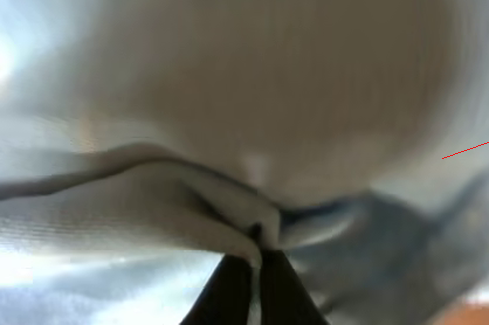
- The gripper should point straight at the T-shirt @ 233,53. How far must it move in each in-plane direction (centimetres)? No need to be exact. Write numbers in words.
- left zero centimetres / up five centimetres
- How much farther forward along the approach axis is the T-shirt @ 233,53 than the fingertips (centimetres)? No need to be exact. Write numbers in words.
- two centimetres
